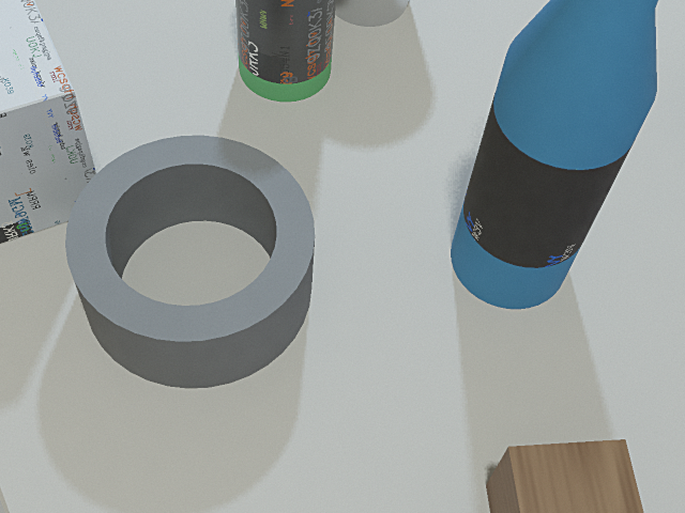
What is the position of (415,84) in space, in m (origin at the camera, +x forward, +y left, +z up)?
(0.547, -0.042, 0.099)

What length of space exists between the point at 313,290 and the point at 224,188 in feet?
0.217

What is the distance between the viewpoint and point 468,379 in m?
0.450

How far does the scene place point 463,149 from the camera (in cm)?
52.4

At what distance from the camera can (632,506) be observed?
37.2 cm

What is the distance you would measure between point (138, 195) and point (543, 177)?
0.619 ft

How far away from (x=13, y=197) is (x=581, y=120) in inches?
10.38

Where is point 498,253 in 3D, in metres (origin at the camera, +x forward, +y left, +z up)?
(0.437, -0.072, 0.001)

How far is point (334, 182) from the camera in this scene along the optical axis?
19.95 inches

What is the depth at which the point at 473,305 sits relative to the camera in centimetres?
47.2

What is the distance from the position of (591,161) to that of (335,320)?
0.500 feet

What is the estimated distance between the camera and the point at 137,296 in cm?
40.9

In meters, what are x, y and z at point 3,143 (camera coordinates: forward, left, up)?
(0.420, 0.148, 0.049)

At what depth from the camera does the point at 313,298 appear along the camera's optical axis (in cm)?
46.9

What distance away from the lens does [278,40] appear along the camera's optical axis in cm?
49.3

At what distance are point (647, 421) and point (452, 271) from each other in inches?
4.63

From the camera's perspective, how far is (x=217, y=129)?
521 millimetres

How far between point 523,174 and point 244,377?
160 mm
